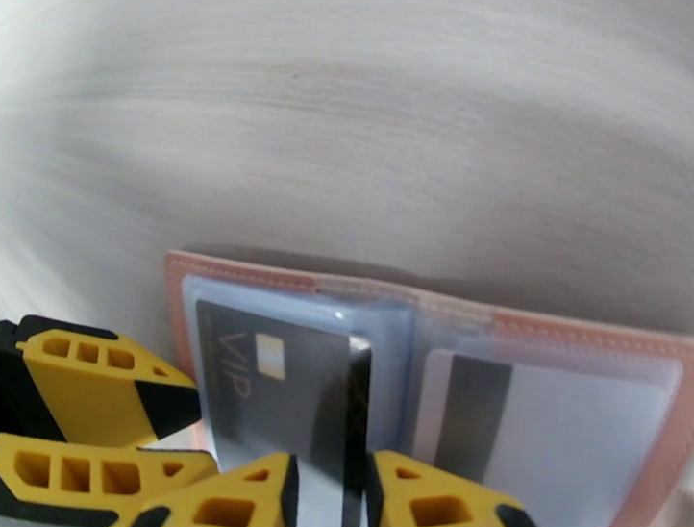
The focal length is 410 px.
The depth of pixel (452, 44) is 2.9 in.
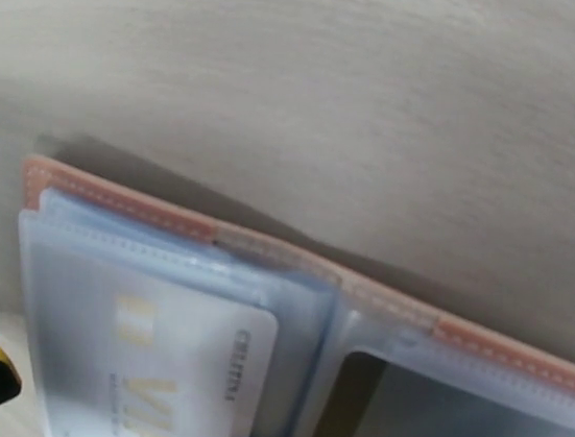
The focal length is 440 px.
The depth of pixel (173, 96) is 3.2 in.
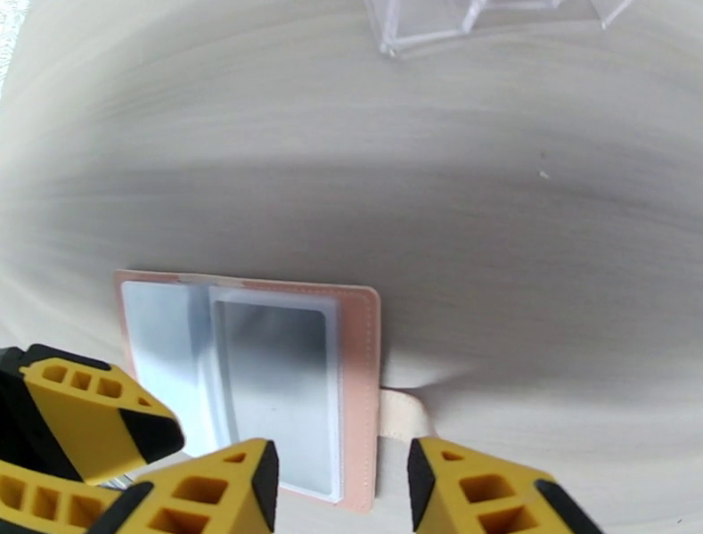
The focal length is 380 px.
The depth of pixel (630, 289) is 4.0 in.
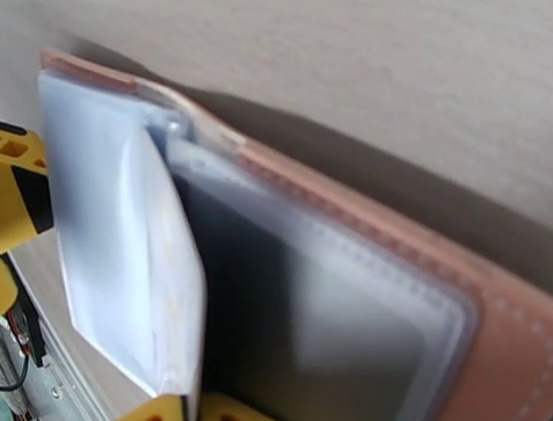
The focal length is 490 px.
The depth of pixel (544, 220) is 1.9 in.
